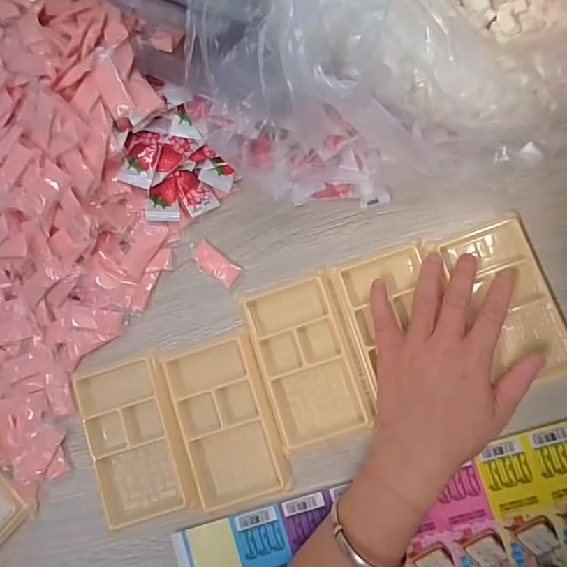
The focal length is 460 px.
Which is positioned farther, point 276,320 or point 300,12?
point 276,320

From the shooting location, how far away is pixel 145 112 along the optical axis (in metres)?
0.36

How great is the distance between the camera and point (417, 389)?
0.34m

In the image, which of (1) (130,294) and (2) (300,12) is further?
(1) (130,294)

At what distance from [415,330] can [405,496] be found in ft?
0.39

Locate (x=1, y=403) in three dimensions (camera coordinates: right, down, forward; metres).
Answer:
(-0.245, 0.104, 0.402)

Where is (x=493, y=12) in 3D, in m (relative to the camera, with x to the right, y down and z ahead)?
(0.177, -0.228, 0.389)

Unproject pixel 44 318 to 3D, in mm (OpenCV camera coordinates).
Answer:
(-208, 31, 401)

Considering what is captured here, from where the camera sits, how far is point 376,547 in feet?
1.04

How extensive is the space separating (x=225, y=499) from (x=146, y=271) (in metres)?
0.20

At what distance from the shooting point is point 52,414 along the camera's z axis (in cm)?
39.9

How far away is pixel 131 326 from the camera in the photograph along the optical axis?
15.77 inches

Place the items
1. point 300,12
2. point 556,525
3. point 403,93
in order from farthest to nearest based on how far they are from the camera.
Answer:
1. point 556,525
2. point 403,93
3. point 300,12

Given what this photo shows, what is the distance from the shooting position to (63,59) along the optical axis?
1.224 feet

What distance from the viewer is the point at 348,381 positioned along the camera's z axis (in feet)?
1.25

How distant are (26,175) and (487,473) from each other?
0.44 meters

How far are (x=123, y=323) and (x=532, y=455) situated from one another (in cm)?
34.7

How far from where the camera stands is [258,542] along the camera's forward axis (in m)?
0.37

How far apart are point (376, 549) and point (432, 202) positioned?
265 millimetres

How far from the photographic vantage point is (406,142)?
1.046ft

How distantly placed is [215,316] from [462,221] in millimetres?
224

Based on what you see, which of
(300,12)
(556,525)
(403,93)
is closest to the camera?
(300,12)
